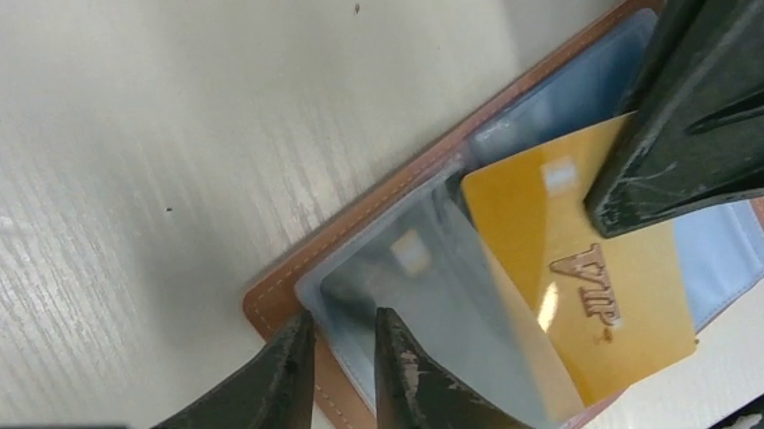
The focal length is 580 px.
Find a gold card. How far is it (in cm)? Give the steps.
Pixel: (596, 283)
Edge pixels: (519, 293), (672, 232)
Size in the image = sqrt((672 - 519)^2 + (293 - 232)^2) = 165 px
Real size: about 4.9 cm
Distance from the camera = focal length * real size / size in the image = 580 * 4.9 / 165 = 17.2 cm
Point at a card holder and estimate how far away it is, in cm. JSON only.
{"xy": [490, 135], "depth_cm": 16.6}
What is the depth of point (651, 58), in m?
0.14
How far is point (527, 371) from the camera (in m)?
0.17
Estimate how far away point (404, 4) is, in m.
0.16
